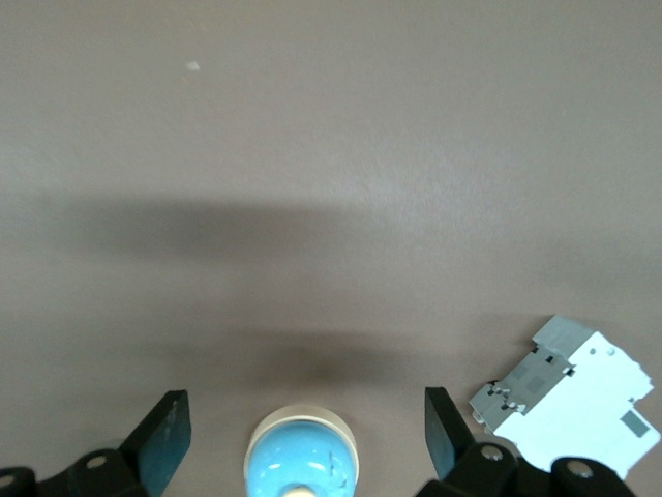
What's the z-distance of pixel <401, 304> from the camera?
22.4 cm
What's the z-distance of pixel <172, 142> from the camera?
21.3 cm
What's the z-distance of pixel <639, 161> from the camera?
22.0 cm
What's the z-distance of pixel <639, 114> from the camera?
21.8 cm
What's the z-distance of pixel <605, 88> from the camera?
21.6 cm
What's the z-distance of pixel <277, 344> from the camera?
22.5 cm
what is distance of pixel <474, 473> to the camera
9.6 cm
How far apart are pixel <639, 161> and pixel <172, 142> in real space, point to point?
25.7 cm
